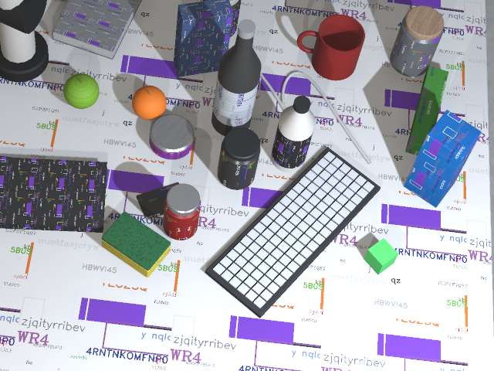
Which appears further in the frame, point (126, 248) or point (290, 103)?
point (290, 103)

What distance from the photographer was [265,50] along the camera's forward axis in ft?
7.614

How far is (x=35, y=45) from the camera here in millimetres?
2209

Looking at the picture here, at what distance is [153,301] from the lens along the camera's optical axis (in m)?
2.027

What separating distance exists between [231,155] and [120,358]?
16.02 inches

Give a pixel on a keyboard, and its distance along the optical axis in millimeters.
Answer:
(292, 232), 2105 millimeters

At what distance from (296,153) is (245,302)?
29.8 cm

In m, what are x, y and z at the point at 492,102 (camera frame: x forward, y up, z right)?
(3.395, 0.245, 0.725)

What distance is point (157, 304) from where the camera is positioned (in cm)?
202.6

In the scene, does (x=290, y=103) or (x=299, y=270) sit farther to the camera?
(x=290, y=103)

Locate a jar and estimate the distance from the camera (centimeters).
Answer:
[181,212], 199.8 centimeters

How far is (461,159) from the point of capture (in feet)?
6.640

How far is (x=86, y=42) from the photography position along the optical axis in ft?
7.388

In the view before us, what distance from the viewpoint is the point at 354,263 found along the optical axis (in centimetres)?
210.5

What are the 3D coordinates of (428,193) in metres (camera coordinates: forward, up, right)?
(2.161, -0.015, 0.342)

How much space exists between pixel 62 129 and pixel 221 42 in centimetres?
34.7

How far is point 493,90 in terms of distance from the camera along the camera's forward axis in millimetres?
3416

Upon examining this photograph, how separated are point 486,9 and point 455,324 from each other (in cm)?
173.8
